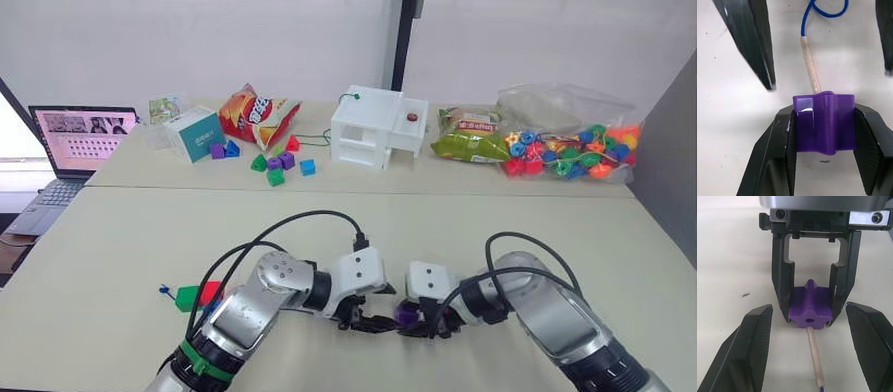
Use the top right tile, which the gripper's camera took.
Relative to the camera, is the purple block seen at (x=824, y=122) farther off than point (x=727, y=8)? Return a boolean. true
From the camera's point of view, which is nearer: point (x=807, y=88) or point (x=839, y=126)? point (x=839, y=126)
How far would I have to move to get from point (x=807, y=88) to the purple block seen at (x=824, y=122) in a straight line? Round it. ~3 cm
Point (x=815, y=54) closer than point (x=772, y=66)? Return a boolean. false
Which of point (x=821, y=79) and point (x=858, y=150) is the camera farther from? point (x=821, y=79)
